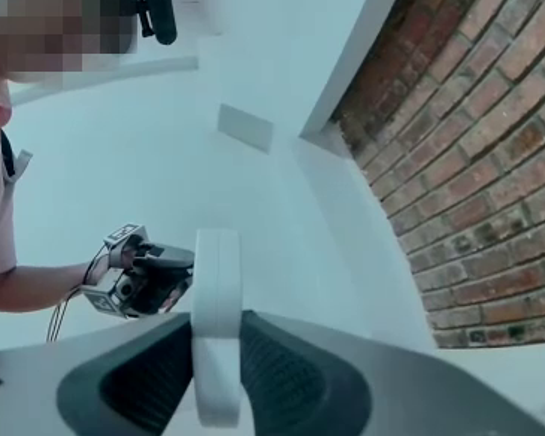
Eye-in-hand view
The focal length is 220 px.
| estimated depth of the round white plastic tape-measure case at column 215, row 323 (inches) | 4 |
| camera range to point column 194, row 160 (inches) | 31 |
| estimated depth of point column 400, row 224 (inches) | 25 |
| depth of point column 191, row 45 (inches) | 39 |
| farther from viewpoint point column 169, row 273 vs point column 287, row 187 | point column 287, row 187 |
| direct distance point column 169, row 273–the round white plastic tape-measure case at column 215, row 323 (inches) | 10 |
